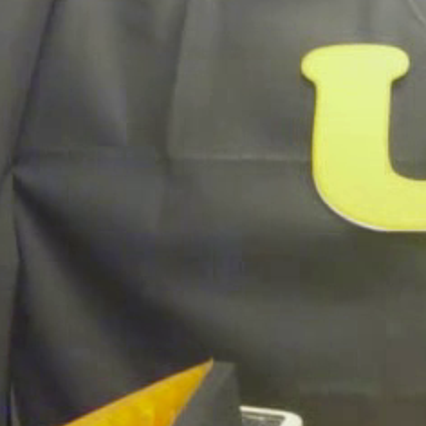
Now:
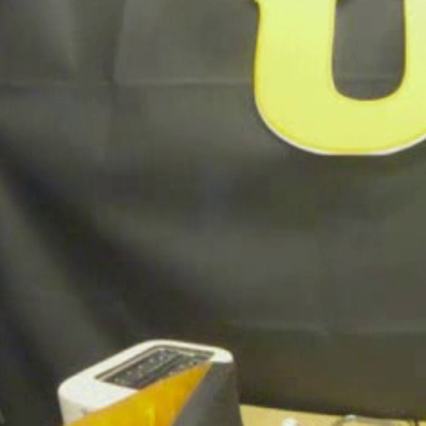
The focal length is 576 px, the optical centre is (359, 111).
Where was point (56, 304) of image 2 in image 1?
[104, 372]
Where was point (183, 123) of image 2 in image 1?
[239, 198]
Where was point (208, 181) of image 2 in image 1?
[265, 253]
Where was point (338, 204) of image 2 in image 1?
[394, 276]
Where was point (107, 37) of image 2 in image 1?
[159, 106]
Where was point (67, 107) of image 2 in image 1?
[117, 175]
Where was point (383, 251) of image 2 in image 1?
out of view
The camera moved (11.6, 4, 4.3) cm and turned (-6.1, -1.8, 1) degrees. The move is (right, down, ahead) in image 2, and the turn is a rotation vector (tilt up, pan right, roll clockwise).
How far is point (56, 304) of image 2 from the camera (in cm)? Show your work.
Same point in image 1: (104, 372)
Lens distortion: too large to triangulate
Depth by eye ≈ 84.8 cm
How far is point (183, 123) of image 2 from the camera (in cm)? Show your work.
Same point in image 1: (239, 198)
Lens distortion: too large to triangulate
Depth by eye ≈ 88.0 cm
